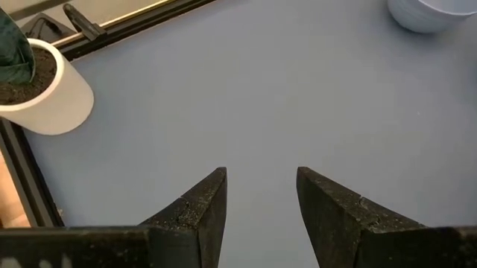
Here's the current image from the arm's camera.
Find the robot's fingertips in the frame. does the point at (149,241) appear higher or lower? Lower
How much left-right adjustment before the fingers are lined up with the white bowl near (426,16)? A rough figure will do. Right 28 centimeters
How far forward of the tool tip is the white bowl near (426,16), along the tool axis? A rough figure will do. 33 centimeters
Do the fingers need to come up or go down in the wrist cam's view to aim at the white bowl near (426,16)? Up
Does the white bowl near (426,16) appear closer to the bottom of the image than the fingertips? No
